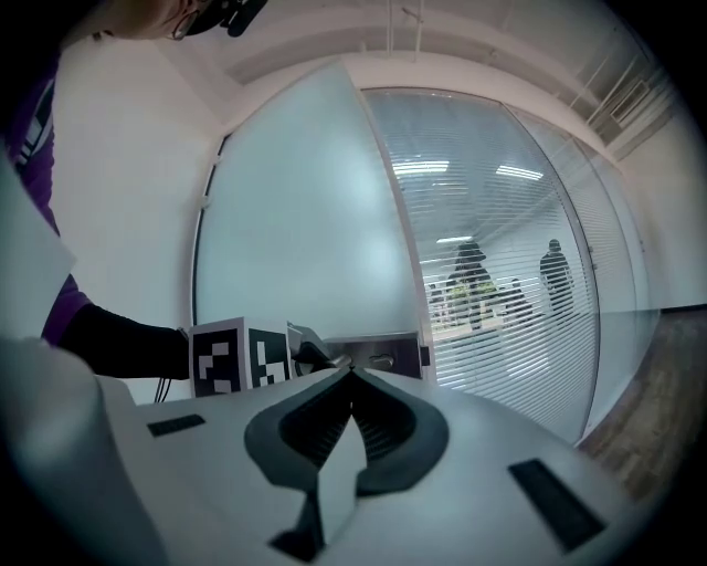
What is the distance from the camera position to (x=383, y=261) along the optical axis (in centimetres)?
51.0

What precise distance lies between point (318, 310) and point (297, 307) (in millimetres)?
71

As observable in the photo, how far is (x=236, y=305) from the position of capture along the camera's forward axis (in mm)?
550

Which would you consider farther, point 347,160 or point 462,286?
point 347,160

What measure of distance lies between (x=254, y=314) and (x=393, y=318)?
1.556ft

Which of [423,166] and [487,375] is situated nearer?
[487,375]

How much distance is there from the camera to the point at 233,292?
559mm

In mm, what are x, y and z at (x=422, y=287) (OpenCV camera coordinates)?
(202, 15, 463)

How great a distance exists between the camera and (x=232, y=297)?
0.558 metres

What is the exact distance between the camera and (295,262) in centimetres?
54.3

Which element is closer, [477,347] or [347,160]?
[477,347]

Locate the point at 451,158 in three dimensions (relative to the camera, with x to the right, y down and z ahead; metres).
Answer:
(0.399, -0.506, 0.526)

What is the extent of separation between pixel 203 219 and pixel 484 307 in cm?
126.9

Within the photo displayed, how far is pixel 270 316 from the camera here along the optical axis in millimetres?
527

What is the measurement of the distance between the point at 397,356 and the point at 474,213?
0.569 meters

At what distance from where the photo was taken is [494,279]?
45.4 centimetres

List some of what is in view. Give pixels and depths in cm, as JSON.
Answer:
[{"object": "door", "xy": [298, 221], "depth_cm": 56.6}]

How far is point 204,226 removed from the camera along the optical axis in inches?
25.37
